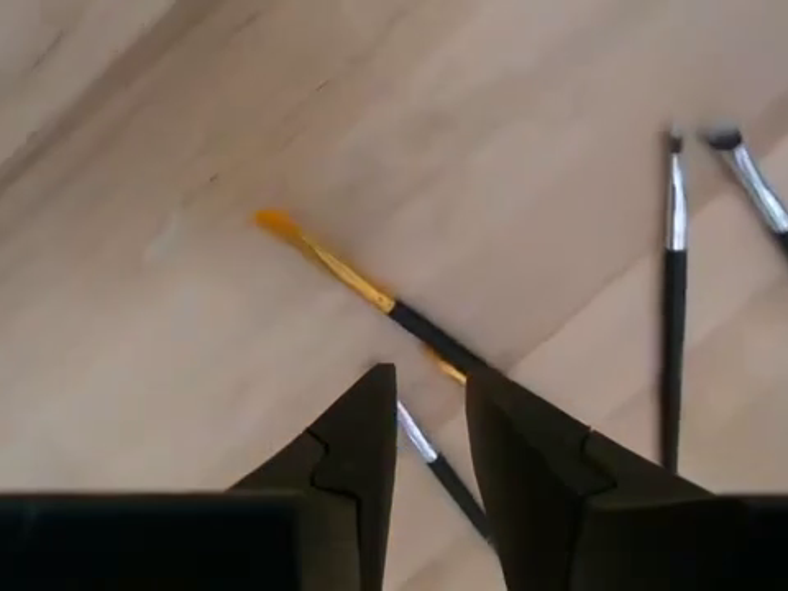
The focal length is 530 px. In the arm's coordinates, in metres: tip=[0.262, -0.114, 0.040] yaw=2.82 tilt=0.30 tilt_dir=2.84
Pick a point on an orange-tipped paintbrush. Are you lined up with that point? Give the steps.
Orange-tipped paintbrush: pixel (350, 278)
Spot straight below the gripper: (371, 311)
Offset right in the image ≈ -0.006 m
Offset up in the image ≈ 0.011 m
Image right, in the arm's axes = (cos(yaw), sin(yaw)) = (cos(2.82), sin(2.82)) = (-0.949, 0.316)
Image up, in the arm's axes = (-sin(yaw), cos(yaw)) = (-0.316, -0.949)
Move = offset right × image right + offset up × image up = -0.006 × (-0.949, 0.316) + 0.011 × (-0.316, -0.949) = (0.002, -0.012) m
New position = tip + move = (0.262, -0.114) + (0.002, -0.012) = (0.264, -0.126) m
Length of the move = √(0.002² + (-0.012)²) = 0.012 m
Lined up (within 0.02 m)? 0.012 < 0.02, so yes
